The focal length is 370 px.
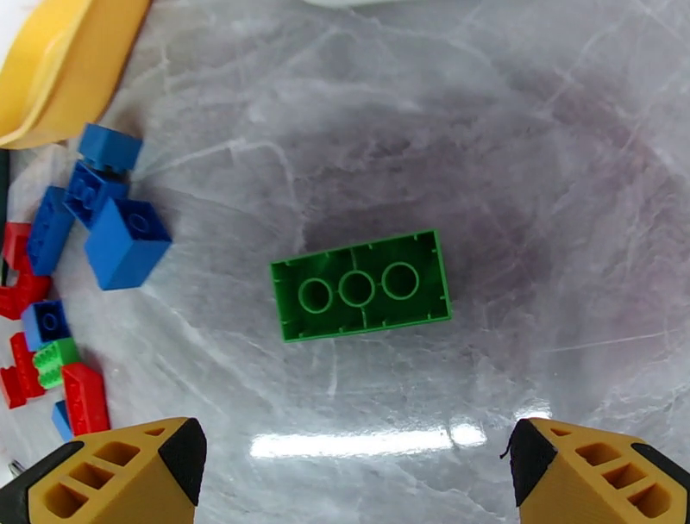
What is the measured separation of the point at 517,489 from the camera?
0.083 metres

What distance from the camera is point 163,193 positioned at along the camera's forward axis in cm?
17.7

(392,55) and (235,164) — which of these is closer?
(392,55)

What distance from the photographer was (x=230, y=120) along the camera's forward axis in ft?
0.543

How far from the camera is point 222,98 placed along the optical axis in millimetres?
167

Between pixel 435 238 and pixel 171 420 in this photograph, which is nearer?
pixel 171 420

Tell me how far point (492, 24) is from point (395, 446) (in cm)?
20.0

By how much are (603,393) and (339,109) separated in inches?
6.85

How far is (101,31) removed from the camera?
148mm

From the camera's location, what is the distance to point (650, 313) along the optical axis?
11.7cm

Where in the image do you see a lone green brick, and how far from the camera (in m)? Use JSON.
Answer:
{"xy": [360, 285], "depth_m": 0.132}

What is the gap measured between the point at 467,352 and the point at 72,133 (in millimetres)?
285

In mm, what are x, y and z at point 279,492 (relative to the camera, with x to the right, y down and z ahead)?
(-40, 123, 165)

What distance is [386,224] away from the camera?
0.147 m

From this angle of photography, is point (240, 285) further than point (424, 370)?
Yes

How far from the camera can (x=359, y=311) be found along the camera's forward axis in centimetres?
13.2

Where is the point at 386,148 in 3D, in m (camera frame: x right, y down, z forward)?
(0.014, -0.048, 0.146)

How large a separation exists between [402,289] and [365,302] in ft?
0.045
